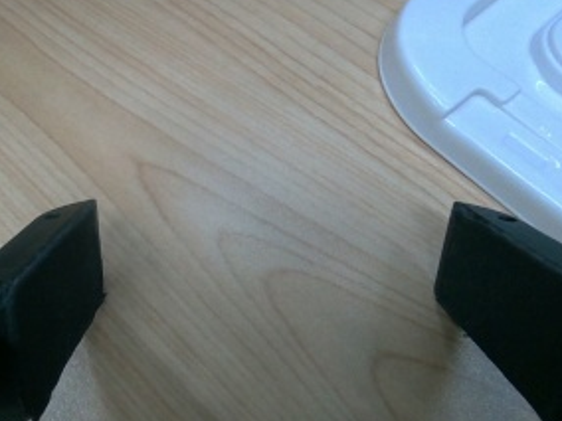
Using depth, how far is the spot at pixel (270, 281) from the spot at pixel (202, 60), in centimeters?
7.5 centimeters

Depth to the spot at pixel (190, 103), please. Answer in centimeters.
12.5 centimeters

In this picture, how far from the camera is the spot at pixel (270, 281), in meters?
0.103 meters

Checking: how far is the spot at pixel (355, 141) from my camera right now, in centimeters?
12.4 centimeters

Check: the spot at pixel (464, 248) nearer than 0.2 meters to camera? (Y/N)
Y

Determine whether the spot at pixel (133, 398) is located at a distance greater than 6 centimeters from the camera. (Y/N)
Y

